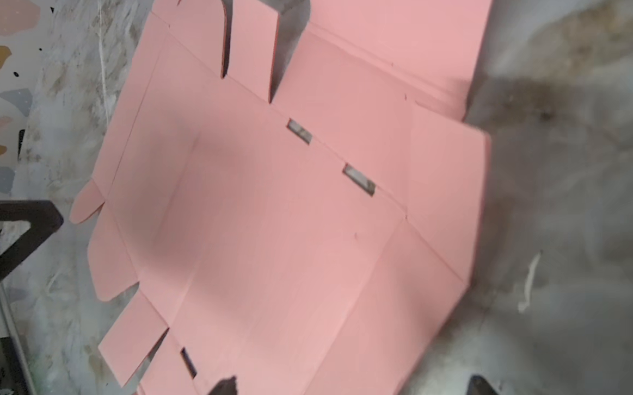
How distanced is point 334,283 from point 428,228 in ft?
0.167

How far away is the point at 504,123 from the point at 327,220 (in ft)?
0.266

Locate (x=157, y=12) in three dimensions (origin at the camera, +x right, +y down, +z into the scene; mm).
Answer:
(-123, -137, 298)

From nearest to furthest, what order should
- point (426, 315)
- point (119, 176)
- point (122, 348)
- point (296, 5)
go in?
1. point (426, 315)
2. point (296, 5)
3. point (122, 348)
4. point (119, 176)

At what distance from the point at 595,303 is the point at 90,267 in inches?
13.83

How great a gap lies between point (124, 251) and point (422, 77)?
0.251 m

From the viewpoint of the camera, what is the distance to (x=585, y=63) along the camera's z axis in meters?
0.106

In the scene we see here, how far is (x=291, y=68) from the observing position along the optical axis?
191 millimetres

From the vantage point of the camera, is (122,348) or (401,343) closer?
(401,343)

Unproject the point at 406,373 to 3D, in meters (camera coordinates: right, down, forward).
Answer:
(0.033, 0.059, 0.131)

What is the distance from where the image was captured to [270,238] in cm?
18.7

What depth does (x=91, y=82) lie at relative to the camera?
0.384 m

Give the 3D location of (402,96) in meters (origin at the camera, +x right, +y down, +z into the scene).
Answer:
(0.036, -0.039, 0.147)

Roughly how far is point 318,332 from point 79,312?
0.905 ft

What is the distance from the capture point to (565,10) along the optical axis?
0.111 metres

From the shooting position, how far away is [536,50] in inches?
4.56

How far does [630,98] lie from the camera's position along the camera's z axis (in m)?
0.098

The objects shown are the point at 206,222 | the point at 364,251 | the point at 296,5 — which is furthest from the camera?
the point at 206,222

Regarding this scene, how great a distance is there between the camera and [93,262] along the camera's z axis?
323 millimetres

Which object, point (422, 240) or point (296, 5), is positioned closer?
point (422, 240)

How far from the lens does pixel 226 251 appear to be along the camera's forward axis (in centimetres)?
21.0

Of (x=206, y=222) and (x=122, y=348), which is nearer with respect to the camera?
(x=206, y=222)

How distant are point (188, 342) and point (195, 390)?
0.081 feet
